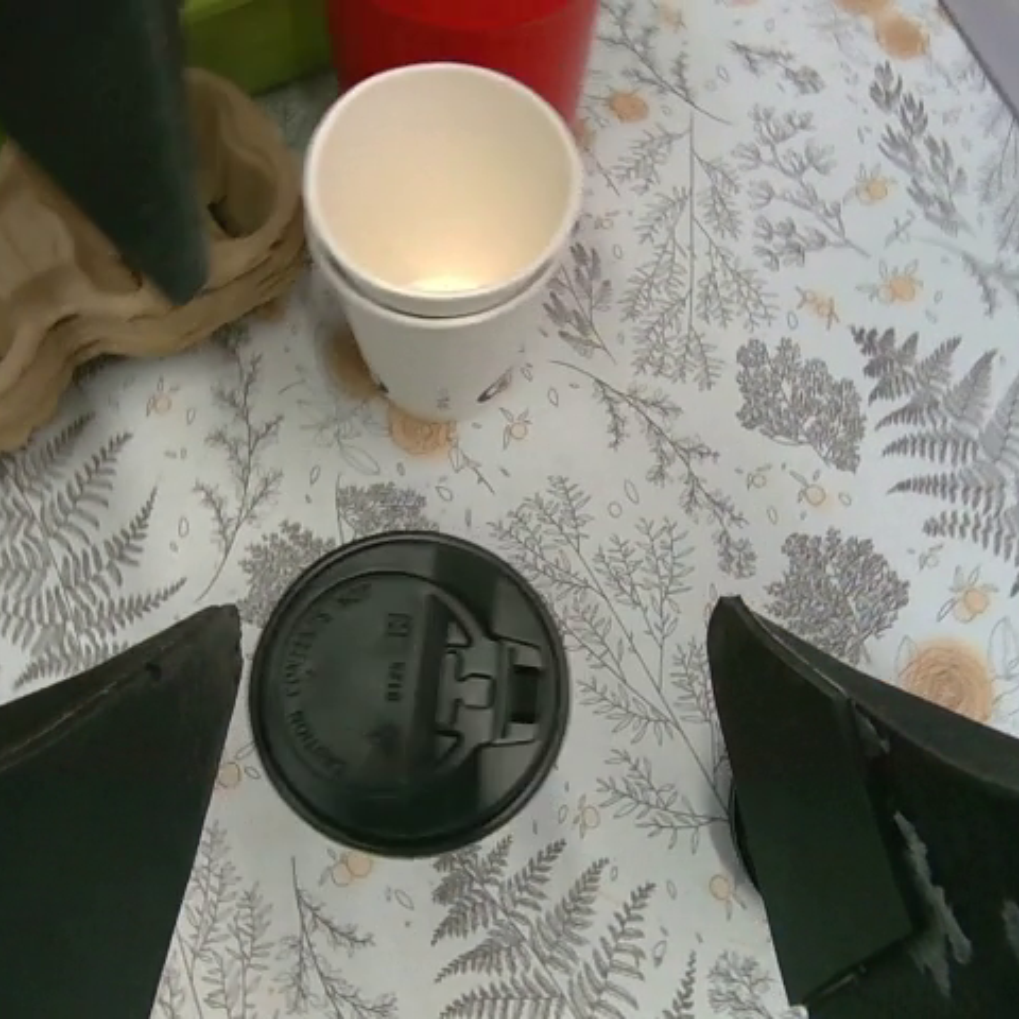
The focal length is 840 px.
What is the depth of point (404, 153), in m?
0.267
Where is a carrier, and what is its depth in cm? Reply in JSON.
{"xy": [18, 298], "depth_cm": 30.5}
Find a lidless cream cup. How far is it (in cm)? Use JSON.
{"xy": [442, 236], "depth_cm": 26.9}
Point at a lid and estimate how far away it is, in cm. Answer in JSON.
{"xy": [408, 688], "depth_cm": 22.2}
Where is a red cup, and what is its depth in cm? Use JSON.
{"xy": [463, 32], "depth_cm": 26.9}
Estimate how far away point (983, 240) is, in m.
0.416
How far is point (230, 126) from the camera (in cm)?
33.4
